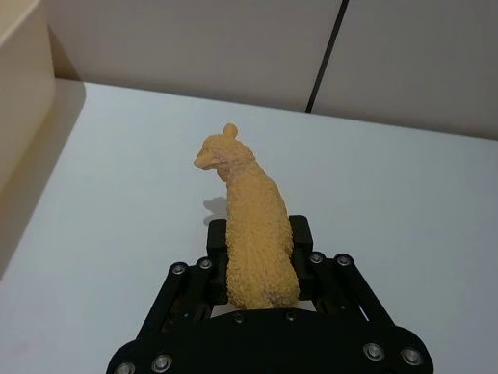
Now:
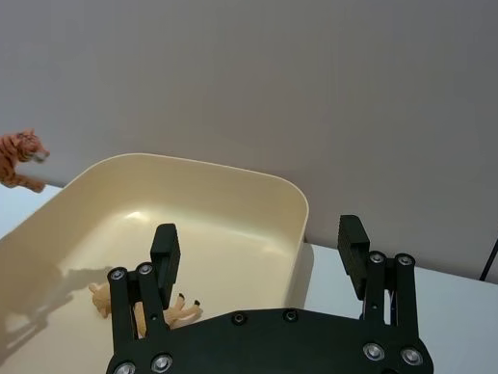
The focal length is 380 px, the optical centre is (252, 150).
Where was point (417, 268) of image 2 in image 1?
[230, 103]
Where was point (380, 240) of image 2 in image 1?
[182, 70]
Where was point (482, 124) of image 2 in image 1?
out of view
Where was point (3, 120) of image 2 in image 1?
out of view
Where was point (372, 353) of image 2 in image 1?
on the gripper
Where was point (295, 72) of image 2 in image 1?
out of view
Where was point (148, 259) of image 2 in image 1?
out of view
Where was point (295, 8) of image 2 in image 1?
out of view
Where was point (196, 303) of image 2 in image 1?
out of view
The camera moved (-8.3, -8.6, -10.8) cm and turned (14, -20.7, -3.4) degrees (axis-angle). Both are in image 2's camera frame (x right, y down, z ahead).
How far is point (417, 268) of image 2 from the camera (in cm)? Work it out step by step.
In image 1: (230, 103)
Lens distortion: small
Without the rotation = (230, 103) rotated by (-14, 20.7, 3.4) degrees = (372, 200)
Shift in y = 200 - 268 = -68 px
Pixels from centre = 200 - 150 = 50 px
Depth = (focal length · move down - pixels from centre · move ahead) / shift = (380 · (-8.6) - 50 · (-10.8)) / (-68) = (-3268 - (-540)) / (-68) = -2728 / (-68) = 40.1 cm
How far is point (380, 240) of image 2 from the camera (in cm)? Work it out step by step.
In image 1: (182, 70)
Lens distortion: small
Without the rotation = (182, 70) rotated by (-14, 20.7, 3.4) degrees = (323, 165)
Shift in y = 165 - 240 = -75 px
Pixels from centre = 165 - 150 = 15 px
Depth = (focal length · move down - pixels from centre · move ahead) / shift = (380 · (-8.6) - 15 · (-10.8)) / (-75) = (-3268 - (-162)) / (-75) = -3106 / (-75) = 41.4 cm
